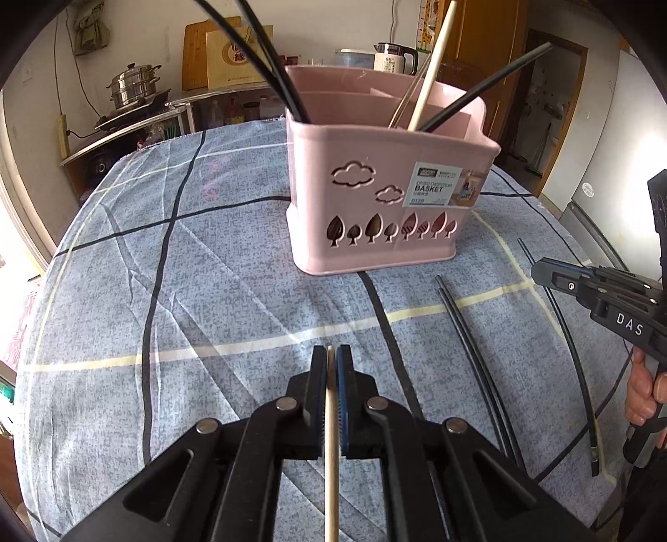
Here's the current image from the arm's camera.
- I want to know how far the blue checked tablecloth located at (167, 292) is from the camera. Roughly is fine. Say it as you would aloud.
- seventeen centimetres
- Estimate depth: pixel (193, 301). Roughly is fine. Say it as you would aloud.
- sixteen centimetres
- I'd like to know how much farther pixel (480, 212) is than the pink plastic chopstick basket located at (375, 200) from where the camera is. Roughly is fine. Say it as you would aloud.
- eleven centimetres
